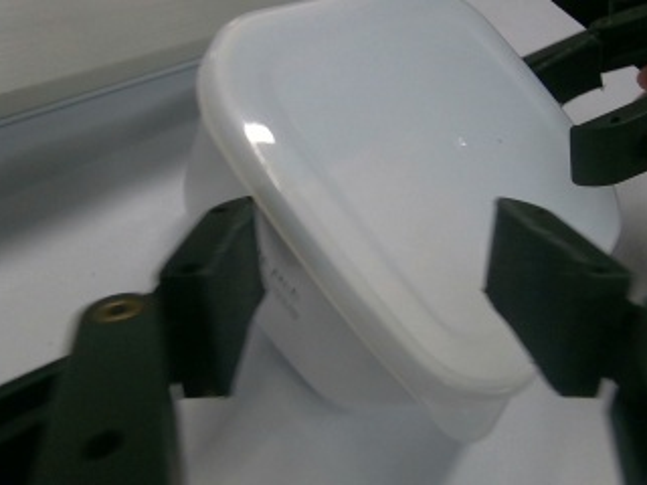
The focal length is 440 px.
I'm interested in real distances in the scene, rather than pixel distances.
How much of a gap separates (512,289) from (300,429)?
0.267 feet

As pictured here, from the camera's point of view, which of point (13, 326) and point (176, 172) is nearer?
point (13, 326)

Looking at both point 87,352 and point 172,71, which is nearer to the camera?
point 87,352

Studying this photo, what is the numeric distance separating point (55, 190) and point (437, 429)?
0.15 meters

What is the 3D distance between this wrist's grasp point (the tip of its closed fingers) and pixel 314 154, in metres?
0.03

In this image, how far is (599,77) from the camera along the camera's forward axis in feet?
0.57

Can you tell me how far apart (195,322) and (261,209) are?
1.41 inches

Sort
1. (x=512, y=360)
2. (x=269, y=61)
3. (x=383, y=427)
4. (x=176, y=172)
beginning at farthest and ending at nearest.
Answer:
1. (x=176, y=172)
2. (x=383, y=427)
3. (x=269, y=61)
4. (x=512, y=360)

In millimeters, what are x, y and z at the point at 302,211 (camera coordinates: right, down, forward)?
(-5, -7, 97)

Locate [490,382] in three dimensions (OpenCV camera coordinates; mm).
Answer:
(41, 34, 105)

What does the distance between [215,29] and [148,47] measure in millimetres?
34

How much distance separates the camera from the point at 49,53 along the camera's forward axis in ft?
0.52

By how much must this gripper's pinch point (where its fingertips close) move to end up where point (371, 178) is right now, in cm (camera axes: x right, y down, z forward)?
(-0.3, -1.9, 0.3)

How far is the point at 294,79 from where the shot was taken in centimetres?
12.2

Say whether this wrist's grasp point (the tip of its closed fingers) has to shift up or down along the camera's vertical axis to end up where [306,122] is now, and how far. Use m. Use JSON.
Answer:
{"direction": "up", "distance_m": 0.034}

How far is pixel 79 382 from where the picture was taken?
0.06 meters

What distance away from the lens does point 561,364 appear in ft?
0.25

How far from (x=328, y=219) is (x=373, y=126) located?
3.7cm

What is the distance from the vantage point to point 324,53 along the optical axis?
0.13 meters

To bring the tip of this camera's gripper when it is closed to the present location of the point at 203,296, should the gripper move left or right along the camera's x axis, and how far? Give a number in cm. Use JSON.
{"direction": "left", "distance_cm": 3.5}

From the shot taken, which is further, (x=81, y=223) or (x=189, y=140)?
(x=189, y=140)

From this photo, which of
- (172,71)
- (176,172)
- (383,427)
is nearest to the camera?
(383,427)

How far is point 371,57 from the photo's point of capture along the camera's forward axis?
138 millimetres

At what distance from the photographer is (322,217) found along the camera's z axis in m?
0.11

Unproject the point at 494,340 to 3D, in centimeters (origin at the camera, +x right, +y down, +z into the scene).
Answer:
(4.1, 2.3, 10.2)

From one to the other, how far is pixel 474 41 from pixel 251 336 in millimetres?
134

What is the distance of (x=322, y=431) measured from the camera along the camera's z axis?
13.8 centimetres
